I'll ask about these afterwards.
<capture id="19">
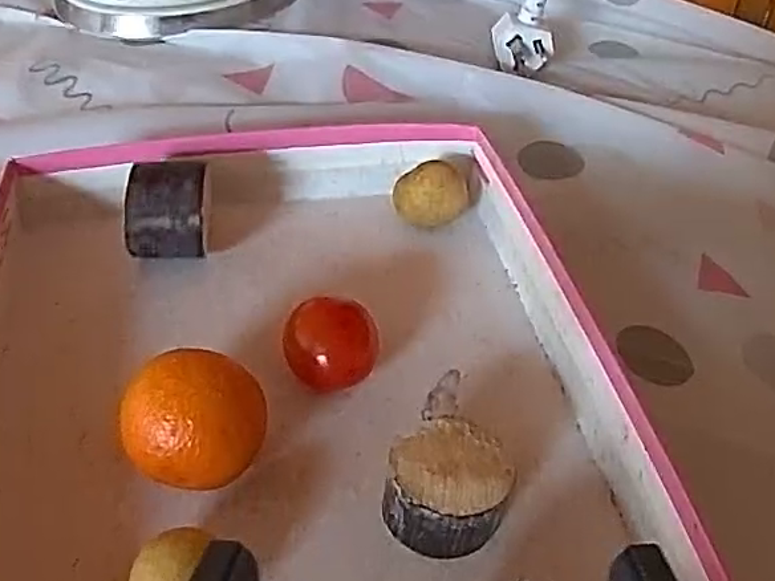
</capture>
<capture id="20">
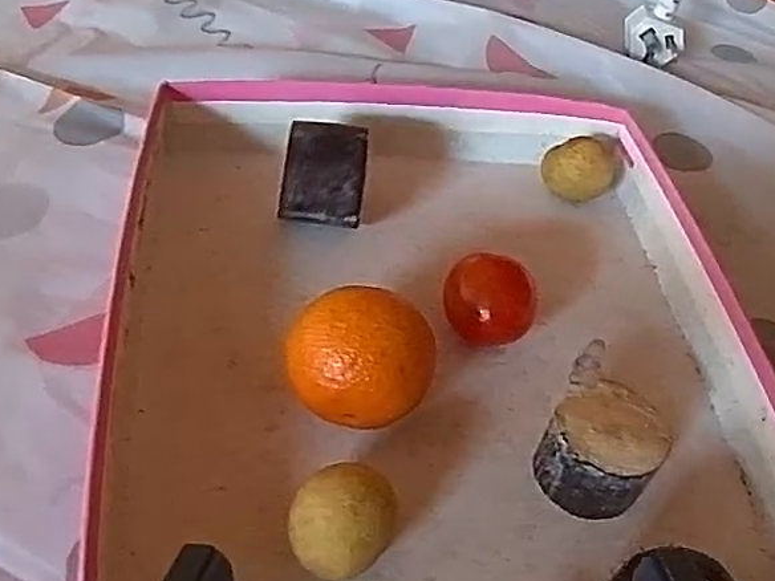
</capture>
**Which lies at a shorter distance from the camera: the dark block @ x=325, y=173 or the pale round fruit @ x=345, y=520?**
the pale round fruit

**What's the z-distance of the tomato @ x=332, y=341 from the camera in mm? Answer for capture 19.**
239 millimetres

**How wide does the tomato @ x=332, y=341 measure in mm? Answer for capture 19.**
29 millimetres

